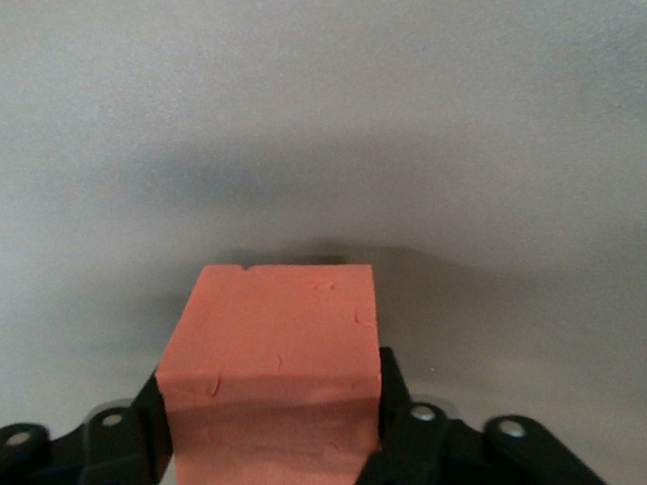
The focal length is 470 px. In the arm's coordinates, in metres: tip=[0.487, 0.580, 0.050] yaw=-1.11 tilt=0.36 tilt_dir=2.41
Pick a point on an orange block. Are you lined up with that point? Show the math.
Orange block: at (268, 371)
Where the gripper would land: (280, 367)
Error right in the image ≈ 0.008 m, after correcting for the viewing angle (in raw pixels, the point is left of the landing spot)
Error up in the image ≈ 0.018 m
Image right, in the arm's axes = (cos(yaw), sin(yaw)) = (cos(-1.11), sin(-1.11)) = (0.445, -0.896)
Image up, in the arm's axes = (-sin(yaw), cos(yaw)) = (0.896, 0.445)
Move = error right × image right + error up × image up = 0.008 × (0.445, -0.896) + 0.018 × (0.896, 0.445) = (0.020, 0.001) m
New position = tip + move = (0.487, 0.580) + (0.020, 0.001) = (0.507, 0.581) m
Length of the move = √(0.020² + 0.001²) = 0.02002 m
Lined up (within 0.02 m)? 0.02002 ≥ 0.02, so no
